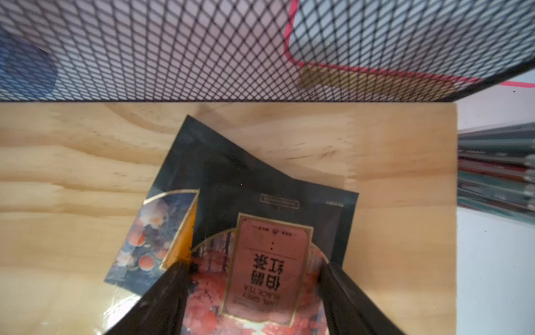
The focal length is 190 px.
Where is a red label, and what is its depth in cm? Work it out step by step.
Location: (272, 244)
Endpoints: (231, 264), (302, 277)
Size in the image = √((302 - 231)² + (277 - 264)²) = 72 px
True size ≈ 3.6 cm
Distance = focal length × true size / size in the image = 190 × 3.6 / 72 = 9.5 cm
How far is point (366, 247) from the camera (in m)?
0.105
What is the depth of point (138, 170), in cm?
10.3
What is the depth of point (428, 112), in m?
0.106
